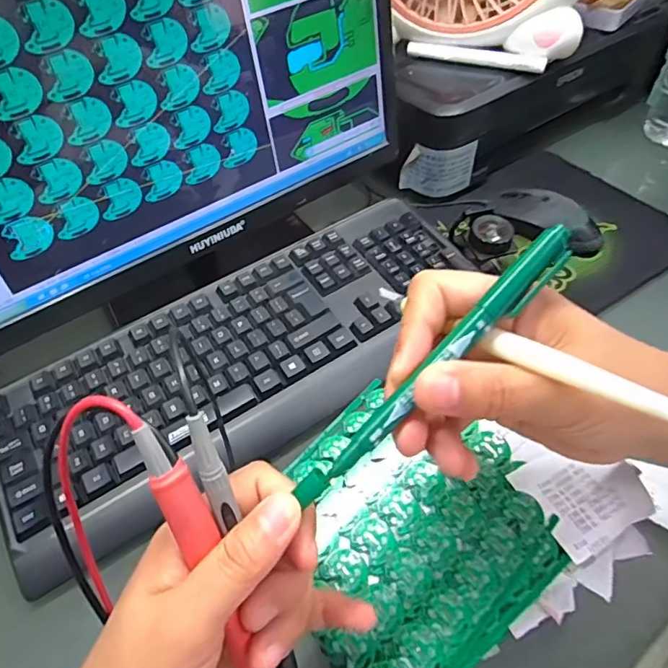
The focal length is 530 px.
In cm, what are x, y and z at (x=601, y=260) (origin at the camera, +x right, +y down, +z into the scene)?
(26.1, -7.8, 55.0)

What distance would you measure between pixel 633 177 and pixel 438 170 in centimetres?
33.4

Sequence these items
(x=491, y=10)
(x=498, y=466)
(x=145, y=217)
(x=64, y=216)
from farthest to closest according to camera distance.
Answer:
(x=145, y=217)
(x=491, y=10)
(x=64, y=216)
(x=498, y=466)

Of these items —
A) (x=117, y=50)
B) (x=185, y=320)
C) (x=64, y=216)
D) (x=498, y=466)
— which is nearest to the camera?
(x=498, y=466)

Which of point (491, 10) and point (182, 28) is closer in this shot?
point (182, 28)

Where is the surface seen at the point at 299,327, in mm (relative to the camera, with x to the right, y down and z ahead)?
(-33, -9, 459)

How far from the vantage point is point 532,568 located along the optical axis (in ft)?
0.92

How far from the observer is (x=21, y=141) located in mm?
336

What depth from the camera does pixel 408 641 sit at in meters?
0.27

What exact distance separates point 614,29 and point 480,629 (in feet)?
2.06

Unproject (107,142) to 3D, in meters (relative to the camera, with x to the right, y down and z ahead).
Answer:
(-0.172, -0.145, 0.370)

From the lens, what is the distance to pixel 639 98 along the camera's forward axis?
0.70 meters

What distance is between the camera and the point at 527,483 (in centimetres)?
30.2

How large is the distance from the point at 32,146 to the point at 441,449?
0.33 metres

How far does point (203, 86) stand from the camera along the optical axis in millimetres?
390

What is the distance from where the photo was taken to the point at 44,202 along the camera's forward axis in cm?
36.6

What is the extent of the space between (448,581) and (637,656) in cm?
15.6

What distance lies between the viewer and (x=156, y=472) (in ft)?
0.64

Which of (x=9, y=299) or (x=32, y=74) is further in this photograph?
(x=9, y=299)

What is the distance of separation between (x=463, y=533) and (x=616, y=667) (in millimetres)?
145

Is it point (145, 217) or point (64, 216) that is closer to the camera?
point (64, 216)

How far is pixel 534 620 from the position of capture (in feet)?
1.14
